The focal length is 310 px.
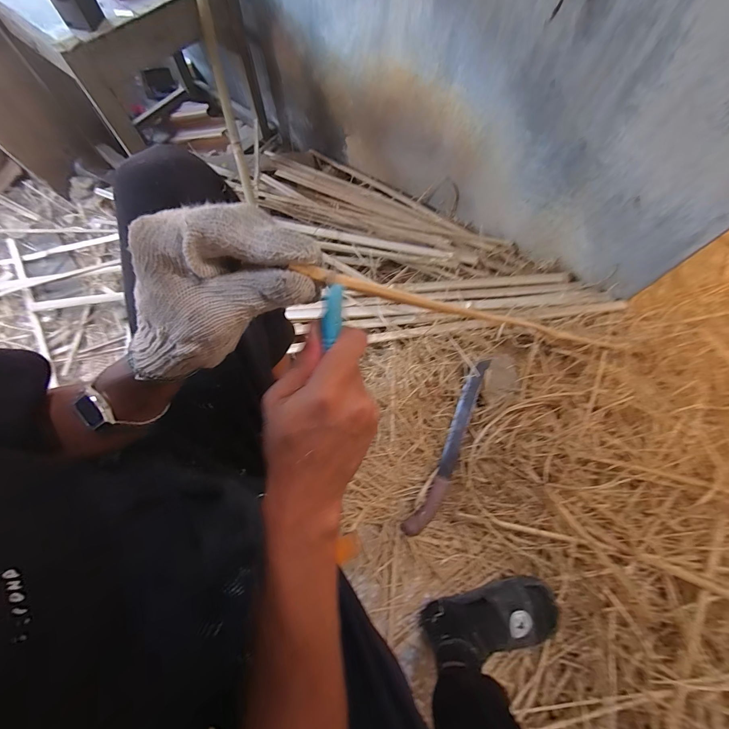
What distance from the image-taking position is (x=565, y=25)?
1.624 feet

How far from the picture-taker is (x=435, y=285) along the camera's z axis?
83.1cm

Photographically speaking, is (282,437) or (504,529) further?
(504,529)

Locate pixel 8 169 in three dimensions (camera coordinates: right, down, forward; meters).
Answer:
(-1.172, -0.641, 1.025)

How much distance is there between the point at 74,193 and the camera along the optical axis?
99.5 centimetres

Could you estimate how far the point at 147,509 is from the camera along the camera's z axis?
0.309m

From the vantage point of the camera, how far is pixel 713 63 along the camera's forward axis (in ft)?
1.439

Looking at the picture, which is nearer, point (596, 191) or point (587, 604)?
point (587, 604)

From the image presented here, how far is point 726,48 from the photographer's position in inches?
16.67

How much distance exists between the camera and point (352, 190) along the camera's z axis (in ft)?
3.138

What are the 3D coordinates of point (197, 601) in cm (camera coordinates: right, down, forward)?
(-15.2, 21.6, 28.4)

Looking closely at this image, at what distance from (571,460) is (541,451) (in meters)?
0.060

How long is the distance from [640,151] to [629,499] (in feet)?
2.084

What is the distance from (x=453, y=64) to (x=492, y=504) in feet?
2.961

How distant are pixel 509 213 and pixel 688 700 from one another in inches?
38.30

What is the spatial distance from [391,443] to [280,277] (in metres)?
0.589

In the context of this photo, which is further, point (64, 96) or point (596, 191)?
point (64, 96)

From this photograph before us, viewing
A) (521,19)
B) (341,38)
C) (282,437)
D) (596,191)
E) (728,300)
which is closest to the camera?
(282,437)

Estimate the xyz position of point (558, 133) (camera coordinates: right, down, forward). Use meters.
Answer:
(0.383, -0.456, 0.612)

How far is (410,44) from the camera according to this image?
0.642 m

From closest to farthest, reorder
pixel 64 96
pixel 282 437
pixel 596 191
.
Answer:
pixel 282 437 → pixel 596 191 → pixel 64 96

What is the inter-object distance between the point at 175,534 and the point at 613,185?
0.917m

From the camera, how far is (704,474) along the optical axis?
56.4 centimetres
